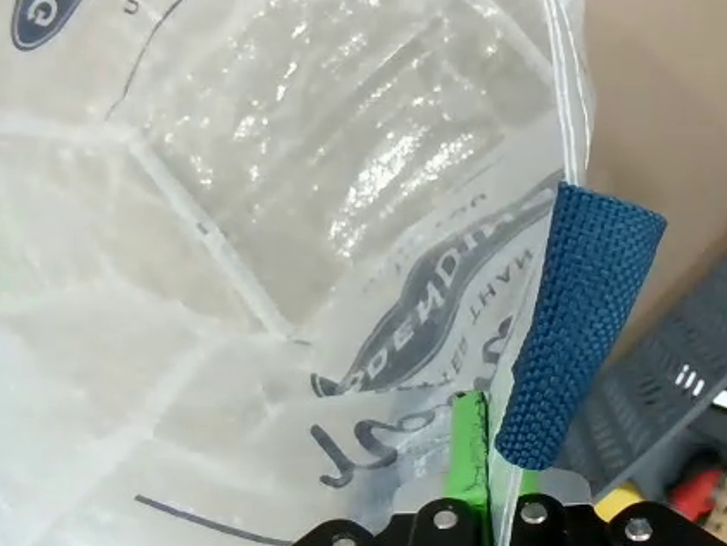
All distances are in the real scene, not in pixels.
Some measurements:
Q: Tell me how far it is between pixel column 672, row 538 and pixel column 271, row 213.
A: Straight line: 28.0 cm.
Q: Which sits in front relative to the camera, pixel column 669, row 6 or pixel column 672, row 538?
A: The nearer one is pixel column 672, row 538.
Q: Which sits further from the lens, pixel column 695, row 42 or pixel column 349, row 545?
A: Pixel column 695, row 42, by depth.
